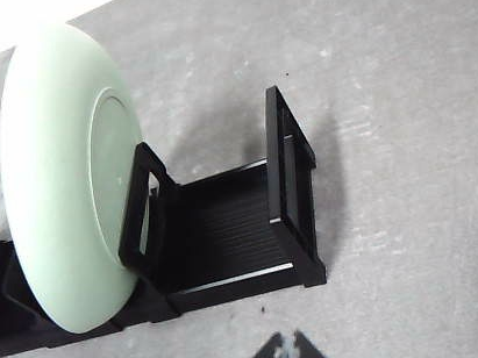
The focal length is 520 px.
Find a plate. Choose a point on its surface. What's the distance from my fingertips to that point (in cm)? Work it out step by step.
Where the fingertips would meet: at (287, 345), depth ≈ 13.4 cm
Plate: at (71, 133), depth ≈ 27.5 cm
Forward = object depth − fingertip depth = 27.5 − 13.4 = 14.1 cm
Right of the fingertips ≈ -11.3 cm
Down from the fingertips ≈ -8.4 cm
Straight-line distance = √(forward² + right² + down²) = √(14.1² + (-11.3)² + (-8.4)²) = 19.9 cm
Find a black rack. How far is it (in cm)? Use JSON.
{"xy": [230, 234], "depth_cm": 40.6}
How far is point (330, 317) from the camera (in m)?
0.340
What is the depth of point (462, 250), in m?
0.327
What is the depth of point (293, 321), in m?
0.350
